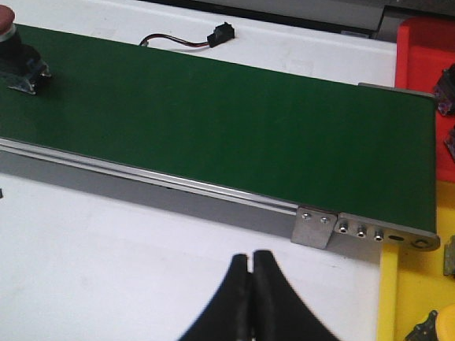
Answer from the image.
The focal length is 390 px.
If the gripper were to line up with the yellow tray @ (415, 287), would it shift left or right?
right
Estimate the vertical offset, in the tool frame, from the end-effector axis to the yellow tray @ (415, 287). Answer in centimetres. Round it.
14 centimetres down
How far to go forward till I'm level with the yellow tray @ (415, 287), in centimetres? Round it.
20 centimetres
